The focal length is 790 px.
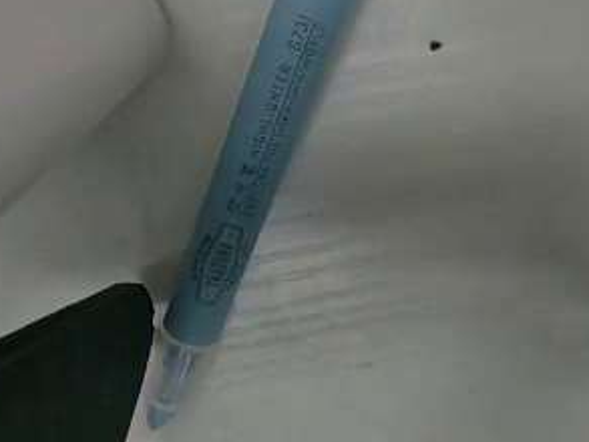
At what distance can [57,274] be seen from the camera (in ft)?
0.51

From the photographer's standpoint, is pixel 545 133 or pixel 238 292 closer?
pixel 545 133

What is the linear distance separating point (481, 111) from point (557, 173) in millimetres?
18

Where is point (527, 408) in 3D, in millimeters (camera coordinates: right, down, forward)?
(47, 38, 154)

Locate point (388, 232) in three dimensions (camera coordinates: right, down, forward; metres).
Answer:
(0.017, 0.002, 0.141)

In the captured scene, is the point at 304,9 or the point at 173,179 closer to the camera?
the point at 304,9

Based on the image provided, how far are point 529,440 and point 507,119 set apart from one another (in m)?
0.07

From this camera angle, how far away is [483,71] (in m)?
0.12

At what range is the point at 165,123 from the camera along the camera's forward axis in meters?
0.14

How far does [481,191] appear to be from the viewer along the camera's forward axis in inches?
5.29

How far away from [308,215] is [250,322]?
2.6 cm

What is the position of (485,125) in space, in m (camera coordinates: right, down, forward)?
(0.032, -0.016, 0.129)

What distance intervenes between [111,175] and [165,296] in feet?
0.09

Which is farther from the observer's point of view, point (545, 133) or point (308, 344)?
point (308, 344)

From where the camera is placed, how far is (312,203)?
141 millimetres

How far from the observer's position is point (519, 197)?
0.13 metres

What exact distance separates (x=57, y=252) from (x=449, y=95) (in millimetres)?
79

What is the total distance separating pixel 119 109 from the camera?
0.455 feet

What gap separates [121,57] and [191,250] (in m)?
0.04

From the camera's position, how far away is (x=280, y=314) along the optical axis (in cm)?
15.2

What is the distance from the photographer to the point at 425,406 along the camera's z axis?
0.16 meters
